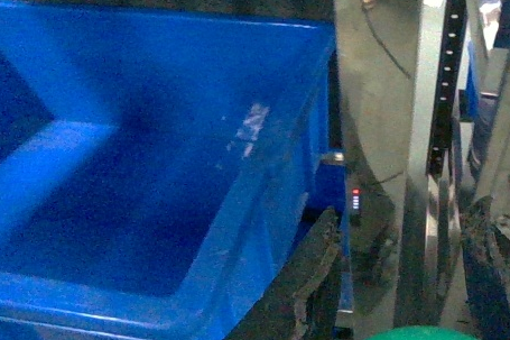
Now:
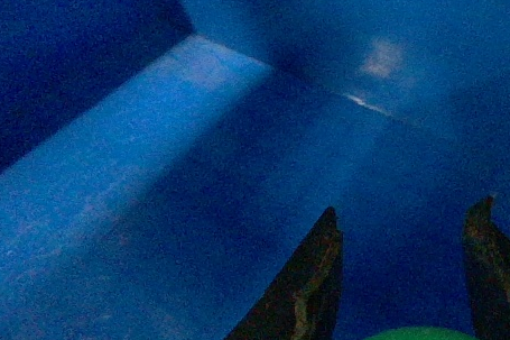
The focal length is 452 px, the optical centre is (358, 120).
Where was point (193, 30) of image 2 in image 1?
[53, 117]
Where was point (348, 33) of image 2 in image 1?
[158, 87]
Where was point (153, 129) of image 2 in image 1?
[29, 183]
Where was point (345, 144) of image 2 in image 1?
[173, 158]
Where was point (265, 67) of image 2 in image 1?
[112, 127]
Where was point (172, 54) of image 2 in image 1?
[38, 135]
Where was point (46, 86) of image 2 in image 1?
out of view
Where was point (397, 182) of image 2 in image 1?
[209, 171]
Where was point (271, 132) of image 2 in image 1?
[120, 164]
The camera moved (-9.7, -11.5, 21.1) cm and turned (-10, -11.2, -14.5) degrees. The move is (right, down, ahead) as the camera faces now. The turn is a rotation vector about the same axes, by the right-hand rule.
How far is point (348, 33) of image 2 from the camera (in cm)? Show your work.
Same point in image 1: (158, 87)
Lens distortion: small
Corrected for the turn = (158, 87) rotated by (10, 11.2, 14.5) degrees = (274, -27)
Parallax in x = 274 - 348 = -74 px
Pixels from centre = 274 - 358 = -84 px
Depth = (focal length · move right - pixels from centre · move ahead) / parallax = (452 · (-9.7) - (-84) · 21.1) / (-74) = (-4384.4 - (-1772.4)) / (-74) = -2612 / (-74) = 35.3 cm
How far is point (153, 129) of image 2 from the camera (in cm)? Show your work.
Same point in image 1: (29, 183)
Lens distortion: small
Corrected for the turn = (29, 183) rotated by (10, 11.2, 14.5) degrees = (151, 37)
Parallax in y = 37 - 129 = -92 px
Pixels from centre = 37 - 120 = -83 px
Depth = (focal length · move down - pixels from centre · move ahead) / parallax = (452 · (-11.5) - (-83) · 21.1) / (-92) = (-5198 - (-1751.3)) / (-92) = -3446.7 / (-92) = 37.5 cm
